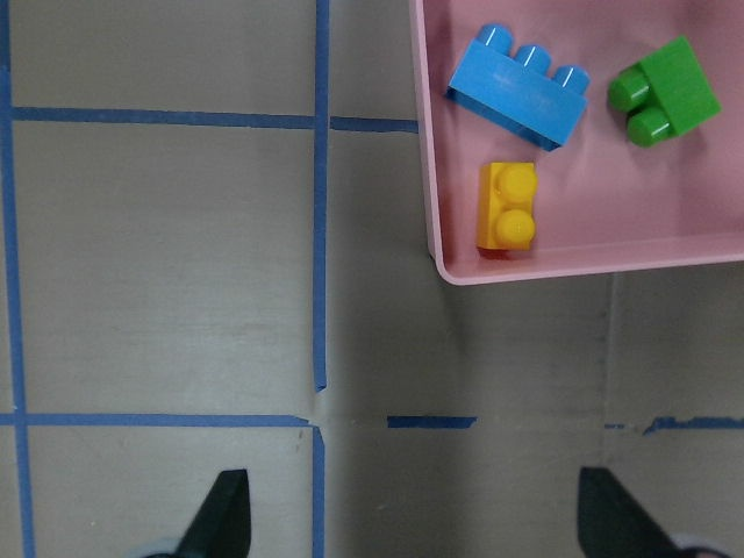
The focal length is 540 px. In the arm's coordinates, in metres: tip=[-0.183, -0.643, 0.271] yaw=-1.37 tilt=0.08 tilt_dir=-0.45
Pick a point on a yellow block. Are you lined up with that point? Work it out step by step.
Yellow block: pixel (507, 183)
Spot straight below the gripper: (377, 334)
Gap right in the picture ≈ 0.088 m
Gap up in the picture ≈ 0.112 m
Picture right, in the arm's axes = (cos(yaw), sin(yaw)) = (cos(-1.37), sin(-1.37)) = (0.199, -0.980)
Picture up, in the arm's axes = (-sin(yaw), cos(yaw)) = (0.980, 0.199)
Move = gap right × picture right + gap up × picture up = 0.088 × (0.199, -0.980) + 0.112 × (0.980, 0.199) = (0.127, -0.064) m
New position = tip + move = (-0.183, -0.643) + (0.127, -0.064) = (-0.056, -0.707) m
Length of the move = √(0.127² + (-0.064)²) = 0.142 m
Lined up (within 0.02 m)? 0.142 ≥ 0.02, so no
